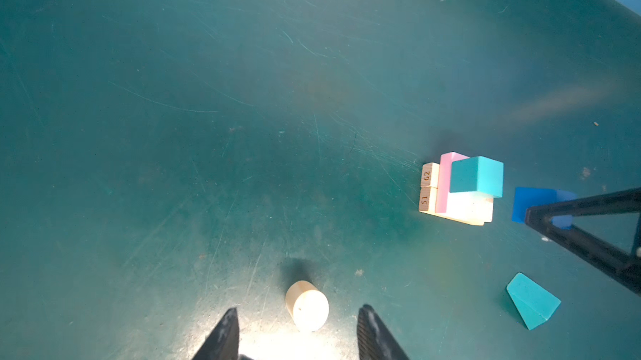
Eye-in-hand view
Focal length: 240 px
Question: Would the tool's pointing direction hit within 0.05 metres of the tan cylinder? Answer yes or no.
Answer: no

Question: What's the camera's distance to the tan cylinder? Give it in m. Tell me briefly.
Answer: The depth at the tan cylinder is 0.191 metres.

